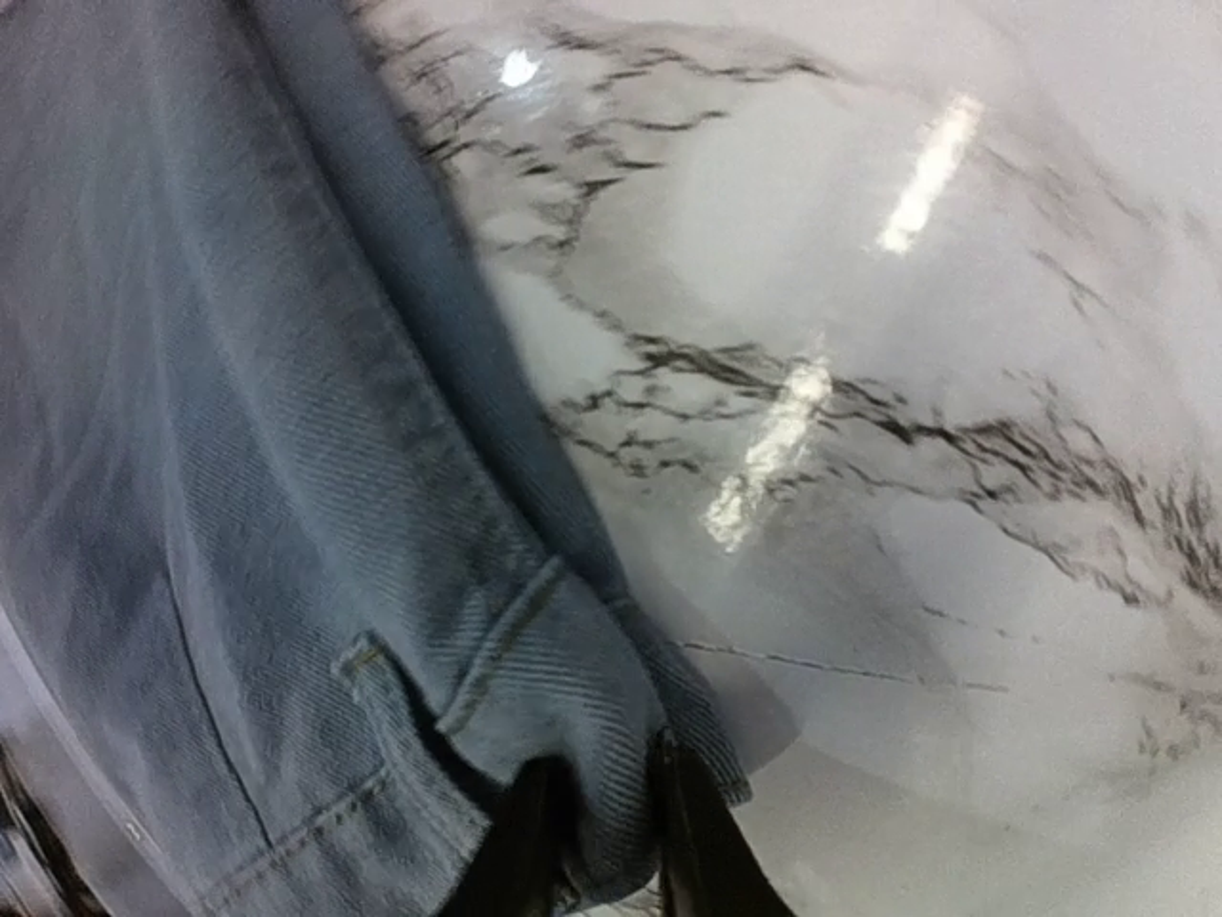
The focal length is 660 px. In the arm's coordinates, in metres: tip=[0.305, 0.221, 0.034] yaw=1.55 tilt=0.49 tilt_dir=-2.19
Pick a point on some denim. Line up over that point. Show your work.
Denim: pixel (316, 593)
Going straight down, the gripper lands at: (654, 711)
Offset right in the picture ≈ -0.071 m
Offset up in the picture ≈ 0.017 m
Picture right, in the arm's axes = (cos(yaw), sin(yaw)) = (cos(1.55), sin(1.55)) = (0.021, 1.000)
Picture up, in the arm's axes = (-sin(yaw), cos(yaw)) = (-1.000, 0.021)
Move = offset right × picture right + offset up × picture up = -0.071 × (0.021, 1.000) + 0.017 × (-1.000, 0.021) = (-0.018, -0.071) m
Target = tip + move = (0.305, 0.221) + (-0.018, -0.071) = (0.287, 0.150) m
Distance to move = √((-0.018)² + (-0.071)²) = 0.073 m
Lined up to begin with (within 0.02 m)? 0.073 ≥ 0.02, so no
